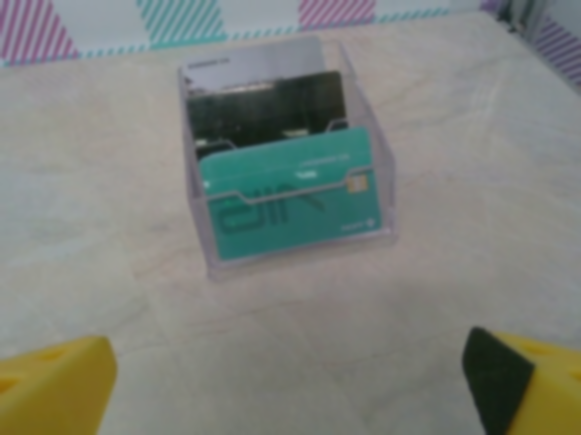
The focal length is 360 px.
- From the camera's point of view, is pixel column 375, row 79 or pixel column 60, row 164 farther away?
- pixel column 375, row 79
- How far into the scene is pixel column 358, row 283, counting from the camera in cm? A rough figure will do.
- approximately 18cm
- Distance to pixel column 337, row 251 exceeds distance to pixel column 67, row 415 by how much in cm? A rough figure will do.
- approximately 12cm
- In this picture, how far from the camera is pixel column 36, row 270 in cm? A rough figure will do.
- approximately 21cm
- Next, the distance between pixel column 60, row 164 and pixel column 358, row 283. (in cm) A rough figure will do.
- approximately 24cm
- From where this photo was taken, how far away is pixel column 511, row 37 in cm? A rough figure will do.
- approximately 34cm
